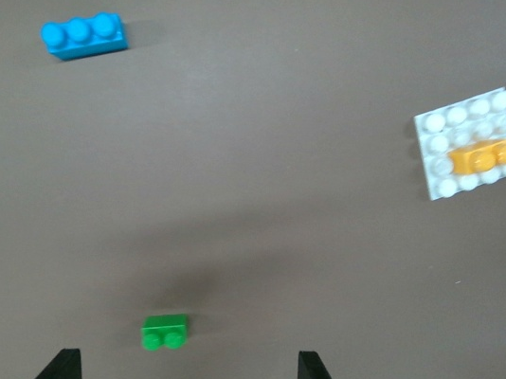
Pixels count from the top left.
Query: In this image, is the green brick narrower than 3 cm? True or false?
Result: false
